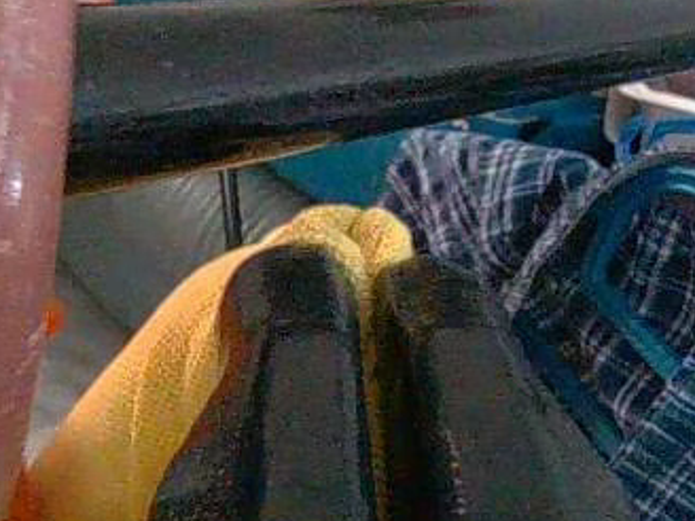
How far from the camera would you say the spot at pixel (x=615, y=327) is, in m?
0.296 meters
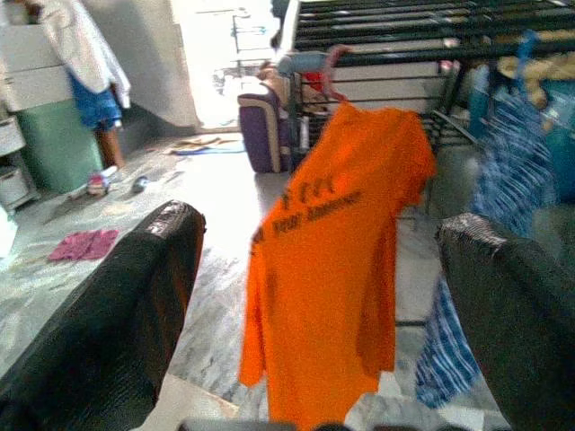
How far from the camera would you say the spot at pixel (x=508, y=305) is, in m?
0.072 meters
